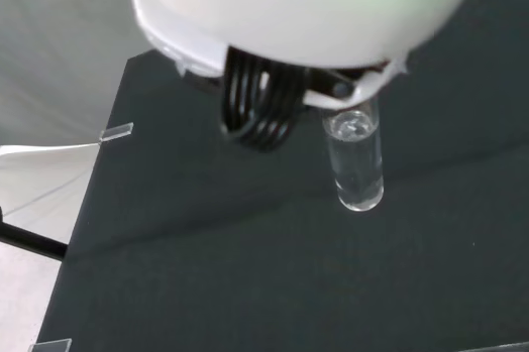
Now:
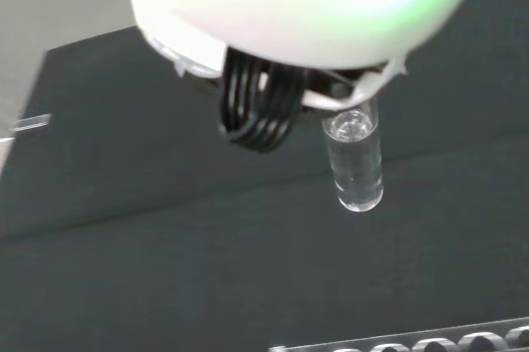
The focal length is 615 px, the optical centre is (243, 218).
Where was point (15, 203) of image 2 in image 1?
[103, 214]
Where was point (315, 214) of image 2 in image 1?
[414, 214]
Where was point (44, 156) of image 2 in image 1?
[129, 167]
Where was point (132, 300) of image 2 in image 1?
[225, 309]
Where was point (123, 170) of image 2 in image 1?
[207, 177]
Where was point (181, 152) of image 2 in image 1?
[265, 156]
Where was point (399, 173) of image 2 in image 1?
[506, 167]
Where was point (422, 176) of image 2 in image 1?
out of view
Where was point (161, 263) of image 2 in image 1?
[251, 271]
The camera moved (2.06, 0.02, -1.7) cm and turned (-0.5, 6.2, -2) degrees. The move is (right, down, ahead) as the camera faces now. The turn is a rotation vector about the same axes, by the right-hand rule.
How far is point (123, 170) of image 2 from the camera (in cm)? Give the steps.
In image 1: (207, 177)
Lens distortion: small
Corrected for the turn = (207, 177) rotated by (0.5, -6.2, 2) degrees = (141, 169)
Parallax in x = 141 - 123 = 18 px
Pixels from centre = 141 - 243 = -102 px
Depth = (focal length · move right - pixels from centre · move ahead) / parallax = (615 · 2.06 - (-102) · (-1.7)) / 18 = (1266.9 - 173.4) / 18 = 1093.5 / 18 = 60.8 cm
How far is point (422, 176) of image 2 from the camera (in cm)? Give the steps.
In image 1: out of view, so can't triangulate
Estimated depth ≈ 50.4 cm
